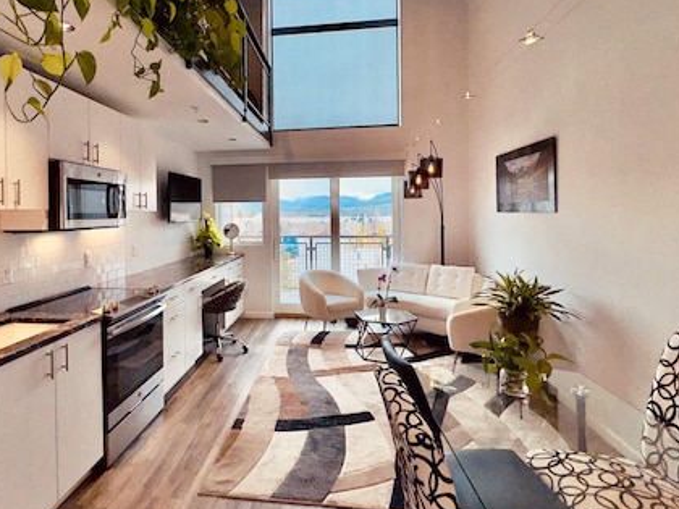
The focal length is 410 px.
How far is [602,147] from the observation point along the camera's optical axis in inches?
115

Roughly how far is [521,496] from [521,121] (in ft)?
11.0

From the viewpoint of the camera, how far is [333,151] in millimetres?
5714

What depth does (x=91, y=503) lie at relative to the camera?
6.81ft

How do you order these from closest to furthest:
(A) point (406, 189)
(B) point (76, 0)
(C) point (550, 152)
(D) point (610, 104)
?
(B) point (76, 0) → (D) point (610, 104) → (C) point (550, 152) → (A) point (406, 189)

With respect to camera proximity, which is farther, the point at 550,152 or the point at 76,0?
the point at 550,152

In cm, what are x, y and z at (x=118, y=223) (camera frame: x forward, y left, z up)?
(282, 166, 23)

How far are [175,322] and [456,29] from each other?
4.95m

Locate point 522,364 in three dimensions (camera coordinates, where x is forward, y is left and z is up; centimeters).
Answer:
(219, -84, -51)

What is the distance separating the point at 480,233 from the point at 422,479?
444 cm

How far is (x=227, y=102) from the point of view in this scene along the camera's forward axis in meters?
3.13

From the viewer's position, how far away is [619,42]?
265 cm

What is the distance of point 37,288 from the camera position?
2435 mm

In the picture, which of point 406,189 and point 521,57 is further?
point 406,189

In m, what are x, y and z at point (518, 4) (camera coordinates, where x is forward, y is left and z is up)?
(3.92, -1.61, 2.35)

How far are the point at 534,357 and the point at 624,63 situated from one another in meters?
1.97

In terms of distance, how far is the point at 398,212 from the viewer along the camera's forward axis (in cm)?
601

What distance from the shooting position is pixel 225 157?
5687 mm

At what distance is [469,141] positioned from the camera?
5535 mm

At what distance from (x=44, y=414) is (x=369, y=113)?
493cm

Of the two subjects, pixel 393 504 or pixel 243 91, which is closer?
pixel 393 504

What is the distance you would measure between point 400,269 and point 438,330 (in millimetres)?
961

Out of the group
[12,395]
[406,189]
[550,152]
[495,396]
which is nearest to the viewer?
[12,395]
